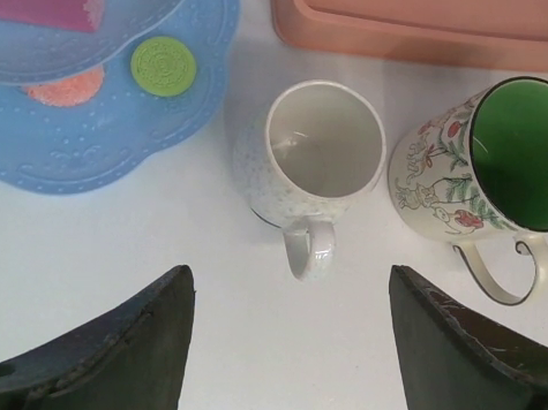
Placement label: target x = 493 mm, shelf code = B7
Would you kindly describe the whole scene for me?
Seen from above, two mugs stand on a pale surface, one plain-looking inside and the other decorated with drawings outside. A blue tiered dish holding a few colourful items is at the upper left, and part of a salmon-coloured tray or container is at the upper right. Two dark gripper fingers reach in from the bottom of the picture.
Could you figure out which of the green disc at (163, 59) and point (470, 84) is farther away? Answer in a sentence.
Seen from the camera, of the green disc at (163, 59) and point (470, 84) the further one is point (470, 84).
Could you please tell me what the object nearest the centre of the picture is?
It is a whitish mug with its handle pointing towards the bottom of the picture.
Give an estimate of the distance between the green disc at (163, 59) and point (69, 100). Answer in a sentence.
The real-world distance between the green disc at (163, 59) and point (69, 100) is approximately 2.8 in.
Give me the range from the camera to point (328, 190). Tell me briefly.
The distance from the camera to point (328, 190) is 14.5 in.
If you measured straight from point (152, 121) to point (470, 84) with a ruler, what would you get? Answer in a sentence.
A string stretched from point (152, 121) to point (470, 84) would measure 10.9 in.
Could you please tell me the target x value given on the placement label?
493 mm
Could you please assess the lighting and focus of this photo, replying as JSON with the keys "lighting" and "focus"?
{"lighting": "adequate, with soft shadows", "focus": "slightly soft, but objects are recognisable"}
